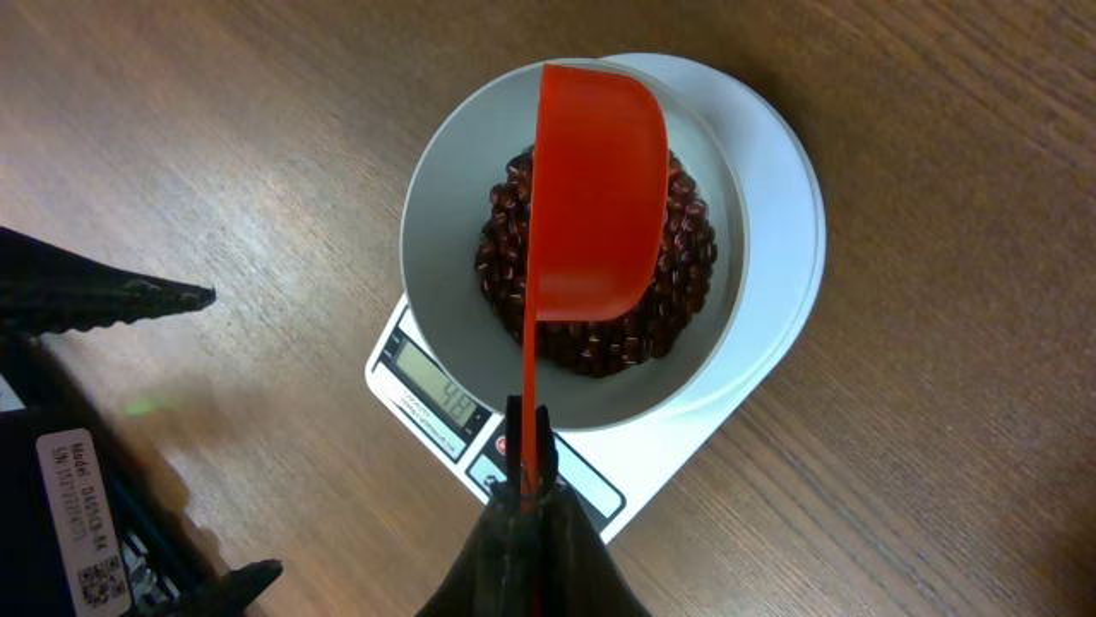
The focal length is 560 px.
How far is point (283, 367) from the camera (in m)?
0.347
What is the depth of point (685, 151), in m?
0.191
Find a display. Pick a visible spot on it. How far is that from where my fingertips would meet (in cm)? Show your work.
Where the fingertips would meet: at (542, 511), depth: about 9.5 cm
Display: at (420, 369), depth: about 28.6 cm
Ahead = object depth - fingertip depth = 28.6 - 9.5 = 19.1 cm
Right of the fingertips: about -6.3 cm
Down from the fingertips: about -0.3 cm
Total distance = sqrt(ahead^2 + right^2 + down^2) = sqrt(19.1^2 + (-6.3)^2 + (-0.3)^2) = 20.1 cm
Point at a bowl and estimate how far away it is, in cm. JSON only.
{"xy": [488, 129], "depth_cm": 20.2}
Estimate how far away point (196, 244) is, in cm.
36.7
